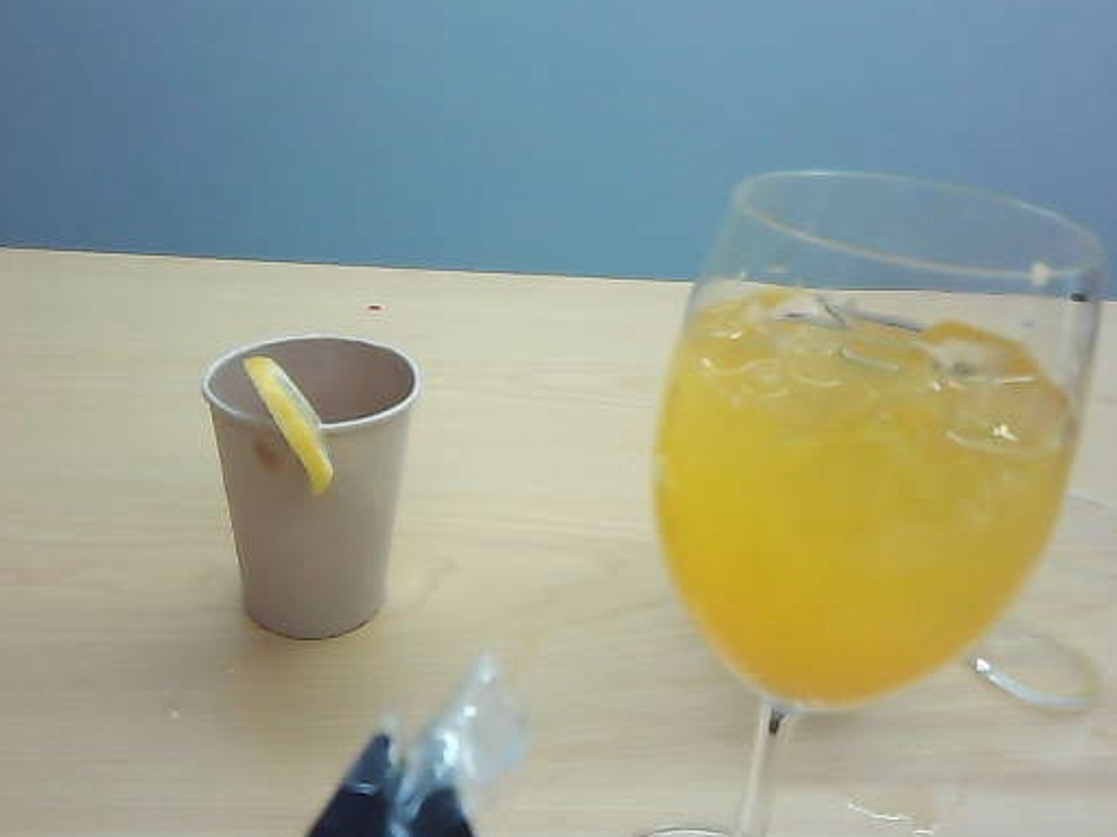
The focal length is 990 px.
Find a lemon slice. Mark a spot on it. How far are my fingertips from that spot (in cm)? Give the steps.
Where the fingertips would meet: at (400, 776), depth ≈ 9.5 cm
Lemon slice: at (291, 409), depth ≈ 28.8 cm
Ahead = object depth - fingertip depth = 28.8 - 9.5 = 19.3 cm
Right of the fingertips ≈ -5.0 cm
Down from the fingertips ≈ -2.9 cm
Straight-line distance = sqrt(ahead^2 + right^2 + down^2) = sqrt(19.3^2 + (-5.0)^2 + (-2.9)^2) = 20.1 cm
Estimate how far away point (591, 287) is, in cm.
73.4
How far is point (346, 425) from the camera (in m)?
0.31
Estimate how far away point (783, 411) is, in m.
0.17
